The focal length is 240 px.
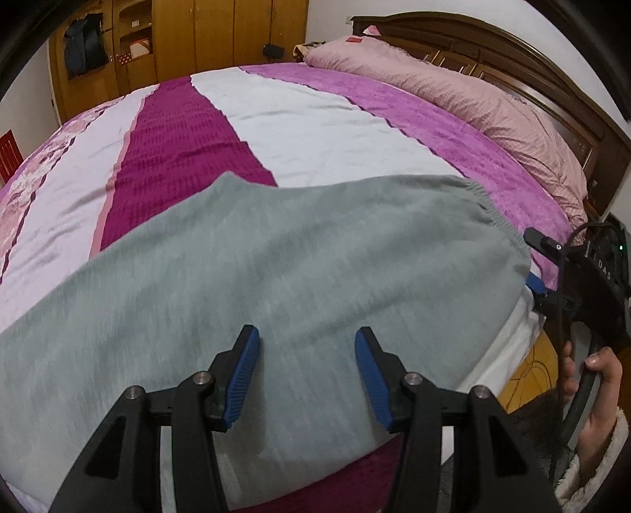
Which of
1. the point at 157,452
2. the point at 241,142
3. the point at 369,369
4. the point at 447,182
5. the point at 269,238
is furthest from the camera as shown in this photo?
the point at 241,142

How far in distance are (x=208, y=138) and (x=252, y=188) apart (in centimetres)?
18.5

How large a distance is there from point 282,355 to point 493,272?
0.662 ft

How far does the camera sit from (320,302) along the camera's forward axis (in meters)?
0.141

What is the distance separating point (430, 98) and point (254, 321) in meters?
0.932

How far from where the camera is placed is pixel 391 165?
27.5cm

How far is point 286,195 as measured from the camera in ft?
0.636

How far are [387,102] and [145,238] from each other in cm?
65.6

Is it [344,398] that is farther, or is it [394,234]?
[394,234]

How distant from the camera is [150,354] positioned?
111 mm

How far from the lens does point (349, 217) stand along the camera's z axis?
0.190m

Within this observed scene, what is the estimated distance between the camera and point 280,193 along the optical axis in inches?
7.62

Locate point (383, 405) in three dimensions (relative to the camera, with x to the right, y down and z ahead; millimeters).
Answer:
(27, 47, 71)

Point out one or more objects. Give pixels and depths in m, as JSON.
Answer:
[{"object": "striped bedspread", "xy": [316, 118], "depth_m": 0.357}, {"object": "grey pants", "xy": [284, 268], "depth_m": 0.155}]

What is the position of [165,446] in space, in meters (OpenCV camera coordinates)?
(-0.068, 0.087, 0.080)

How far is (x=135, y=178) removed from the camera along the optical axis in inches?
8.90

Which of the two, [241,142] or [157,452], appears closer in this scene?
[157,452]

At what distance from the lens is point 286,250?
0.164 metres
